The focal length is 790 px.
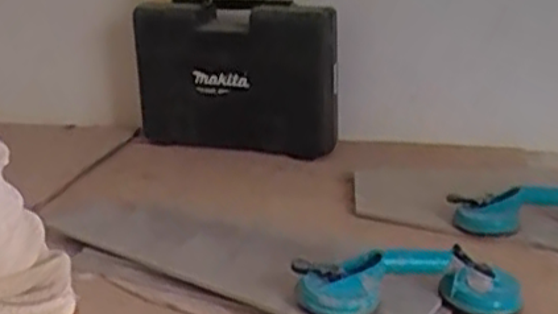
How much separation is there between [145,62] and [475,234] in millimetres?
956

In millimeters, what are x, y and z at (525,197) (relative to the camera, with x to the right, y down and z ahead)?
(440, 72, 1431)

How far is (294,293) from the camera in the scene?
112.7cm

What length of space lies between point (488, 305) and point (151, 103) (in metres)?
1.124

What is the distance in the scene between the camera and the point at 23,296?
0.940ft

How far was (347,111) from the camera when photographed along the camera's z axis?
181.6 cm

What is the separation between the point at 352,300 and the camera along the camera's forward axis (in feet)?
3.446

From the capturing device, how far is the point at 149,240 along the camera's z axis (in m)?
1.715

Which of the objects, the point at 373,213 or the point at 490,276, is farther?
the point at 373,213

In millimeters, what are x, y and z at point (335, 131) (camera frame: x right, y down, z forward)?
(131, -59, 1834)

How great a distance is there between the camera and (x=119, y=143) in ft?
6.502

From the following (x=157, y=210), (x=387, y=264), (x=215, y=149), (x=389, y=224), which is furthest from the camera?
(x=215, y=149)

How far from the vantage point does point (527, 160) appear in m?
1.743

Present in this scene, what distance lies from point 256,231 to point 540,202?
0.525 metres

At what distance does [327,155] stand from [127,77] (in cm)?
56.6

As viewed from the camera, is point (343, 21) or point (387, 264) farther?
point (343, 21)

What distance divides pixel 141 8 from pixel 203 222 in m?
0.605

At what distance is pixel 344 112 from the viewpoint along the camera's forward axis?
1824mm

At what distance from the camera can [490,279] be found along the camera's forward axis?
1.097 meters

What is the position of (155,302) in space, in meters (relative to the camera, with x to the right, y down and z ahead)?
(-0.193, 0.226, 1.227)

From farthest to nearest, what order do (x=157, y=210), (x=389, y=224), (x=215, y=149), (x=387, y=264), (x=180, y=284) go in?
1. (x=215, y=149)
2. (x=157, y=210)
3. (x=389, y=224)
4. (x=180, y=284)
5. (x=387, y=264)

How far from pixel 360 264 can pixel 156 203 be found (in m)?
0.774

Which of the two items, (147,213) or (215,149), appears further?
(215,149)
